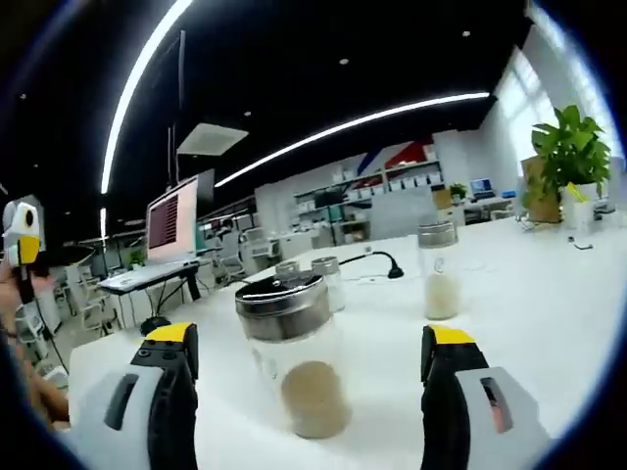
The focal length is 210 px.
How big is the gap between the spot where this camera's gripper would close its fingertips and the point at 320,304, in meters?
0.04

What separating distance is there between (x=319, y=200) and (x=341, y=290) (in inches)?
147.96

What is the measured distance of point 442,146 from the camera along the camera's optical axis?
3.90 m

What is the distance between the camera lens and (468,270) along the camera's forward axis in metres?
0.32

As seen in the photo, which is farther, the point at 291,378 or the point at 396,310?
the point at 396,310

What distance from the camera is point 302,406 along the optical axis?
0.292 ft

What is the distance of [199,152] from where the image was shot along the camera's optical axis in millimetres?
3043

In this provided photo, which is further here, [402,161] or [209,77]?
[402,161]

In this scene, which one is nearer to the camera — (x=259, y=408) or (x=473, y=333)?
(x=259, y=408)

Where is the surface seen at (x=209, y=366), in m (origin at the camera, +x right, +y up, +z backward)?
(-0.134, -0.174, -0.206)

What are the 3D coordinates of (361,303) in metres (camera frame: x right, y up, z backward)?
(0.088, -0.120, -0.340)

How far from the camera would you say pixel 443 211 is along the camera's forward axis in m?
2.29

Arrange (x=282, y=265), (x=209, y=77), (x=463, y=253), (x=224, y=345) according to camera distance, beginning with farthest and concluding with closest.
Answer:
(x=209, y=77)
(x=463, y=253)
(x=282, y=265)
(x=224, y=345)

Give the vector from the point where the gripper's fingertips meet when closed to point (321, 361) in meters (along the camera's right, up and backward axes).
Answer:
(-0.006, -0.009, 0.038)

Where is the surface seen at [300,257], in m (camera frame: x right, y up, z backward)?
(-0.057, -0.114, -1.039)

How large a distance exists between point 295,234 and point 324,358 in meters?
3.54

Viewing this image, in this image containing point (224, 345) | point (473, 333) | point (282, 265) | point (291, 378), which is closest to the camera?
point (291, 378)

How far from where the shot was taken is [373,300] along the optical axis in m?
0.34

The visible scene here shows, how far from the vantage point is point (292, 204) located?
5586 mm

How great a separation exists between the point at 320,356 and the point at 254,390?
5.48 inches

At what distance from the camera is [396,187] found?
460.2cm

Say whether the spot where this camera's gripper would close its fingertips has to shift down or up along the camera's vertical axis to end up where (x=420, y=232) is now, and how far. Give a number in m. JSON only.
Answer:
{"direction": "up", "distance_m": 0.058}

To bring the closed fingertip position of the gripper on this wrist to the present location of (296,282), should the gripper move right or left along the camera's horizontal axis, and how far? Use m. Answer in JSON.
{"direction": "left", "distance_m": 0.019}

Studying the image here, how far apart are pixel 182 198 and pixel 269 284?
58.9 cm

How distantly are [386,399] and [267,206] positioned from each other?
5.76m

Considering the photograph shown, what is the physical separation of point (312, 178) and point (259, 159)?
1719 mm

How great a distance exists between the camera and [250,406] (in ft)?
0.45
